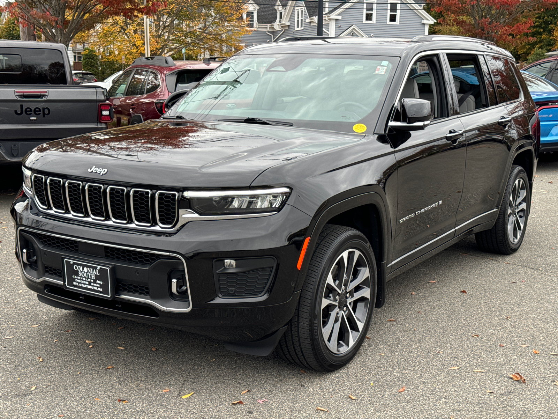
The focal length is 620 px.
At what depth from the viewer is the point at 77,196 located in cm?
330

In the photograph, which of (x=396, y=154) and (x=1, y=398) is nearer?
(x=1, y=398)

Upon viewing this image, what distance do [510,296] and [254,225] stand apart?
112 inches

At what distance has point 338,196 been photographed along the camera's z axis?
11.1 ft

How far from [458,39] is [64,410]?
4.10 metres

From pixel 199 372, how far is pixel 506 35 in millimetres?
25415

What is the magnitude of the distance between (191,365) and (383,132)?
6.11 feet

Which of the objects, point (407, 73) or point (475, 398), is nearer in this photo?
point (475, 398)

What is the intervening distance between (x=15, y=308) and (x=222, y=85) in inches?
89.1

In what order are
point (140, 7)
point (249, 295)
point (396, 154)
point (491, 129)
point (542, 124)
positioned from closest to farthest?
point (249, 295), point (396, 154), point (491, 129), point (542, 124), point (140, 7)

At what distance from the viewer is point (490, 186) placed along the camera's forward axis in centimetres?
534

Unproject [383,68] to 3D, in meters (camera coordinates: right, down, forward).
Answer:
(0.72, -0.97, 4.28)

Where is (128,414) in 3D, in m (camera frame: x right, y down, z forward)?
(-0.76, 1.03, 3.12)

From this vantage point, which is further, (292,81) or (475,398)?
(292,81)

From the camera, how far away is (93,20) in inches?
661

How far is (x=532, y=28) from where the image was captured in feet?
150

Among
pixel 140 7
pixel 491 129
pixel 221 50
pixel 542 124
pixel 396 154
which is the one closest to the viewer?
pixel 396 154

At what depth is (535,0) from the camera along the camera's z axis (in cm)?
2516

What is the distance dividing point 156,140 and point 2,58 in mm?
5937

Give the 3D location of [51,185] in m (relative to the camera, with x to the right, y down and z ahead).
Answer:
(-1.26, -0.13, 3.43)

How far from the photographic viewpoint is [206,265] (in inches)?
117

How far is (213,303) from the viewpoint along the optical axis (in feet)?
9.98

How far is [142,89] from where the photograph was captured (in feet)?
35.3
